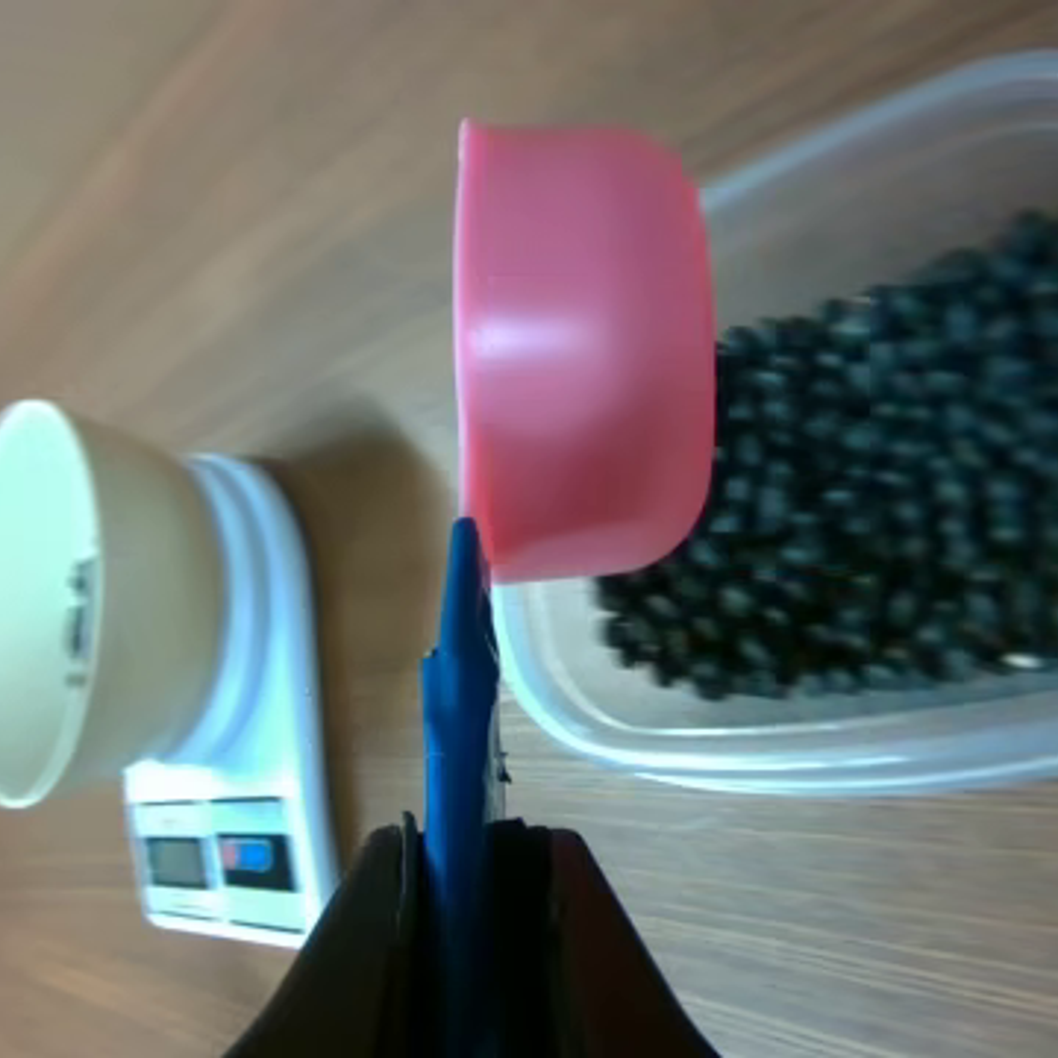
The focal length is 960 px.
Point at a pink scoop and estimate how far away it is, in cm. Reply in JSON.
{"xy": [583, 245], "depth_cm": 12.2}
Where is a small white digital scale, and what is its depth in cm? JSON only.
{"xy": [230, 806], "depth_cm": 41.4}
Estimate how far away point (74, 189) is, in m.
0.653
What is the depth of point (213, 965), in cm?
46.0
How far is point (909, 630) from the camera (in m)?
0.199
